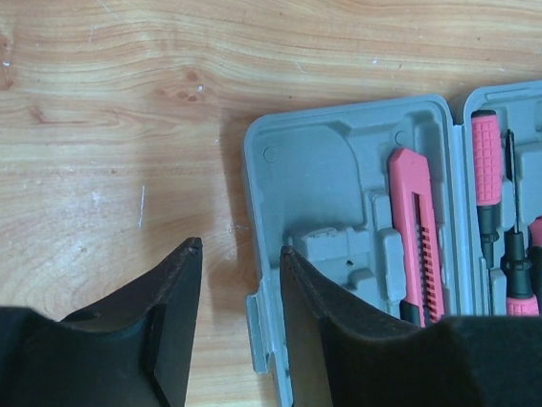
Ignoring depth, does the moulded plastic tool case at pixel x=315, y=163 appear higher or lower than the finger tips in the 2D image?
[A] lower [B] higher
B
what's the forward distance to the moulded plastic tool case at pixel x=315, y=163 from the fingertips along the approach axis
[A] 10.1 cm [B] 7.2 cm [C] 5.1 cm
B
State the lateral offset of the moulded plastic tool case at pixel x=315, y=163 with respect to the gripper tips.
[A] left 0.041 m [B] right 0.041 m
B
